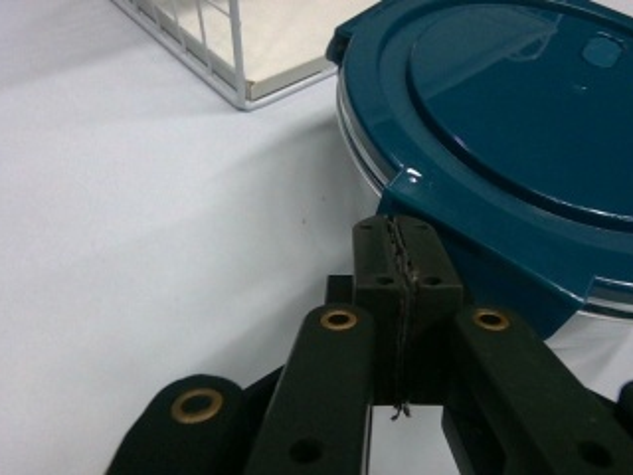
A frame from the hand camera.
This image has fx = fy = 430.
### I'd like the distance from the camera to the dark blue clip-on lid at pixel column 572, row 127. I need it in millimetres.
I'd say 108 mm.

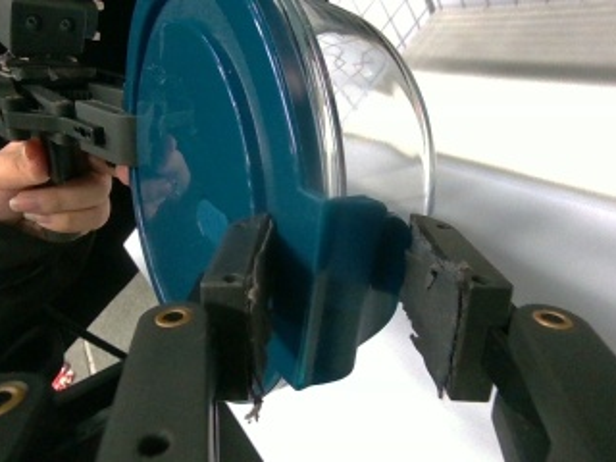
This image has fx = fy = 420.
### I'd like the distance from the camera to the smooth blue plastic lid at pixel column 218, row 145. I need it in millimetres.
I'd say 133 mm.

